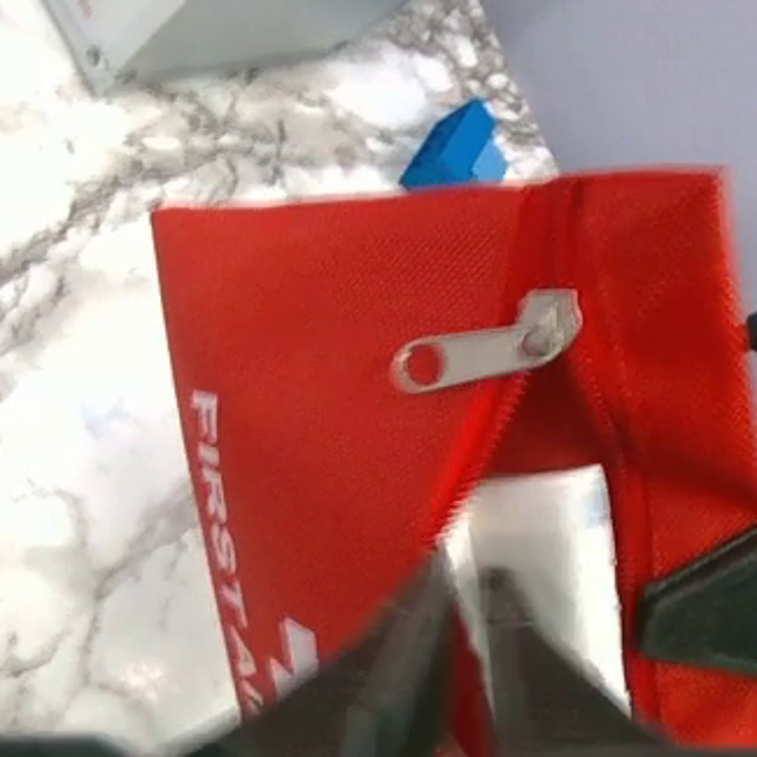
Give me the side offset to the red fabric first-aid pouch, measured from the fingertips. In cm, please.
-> left by 1.9 centimeters
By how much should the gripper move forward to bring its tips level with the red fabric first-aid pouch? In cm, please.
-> 1.4 centimeters
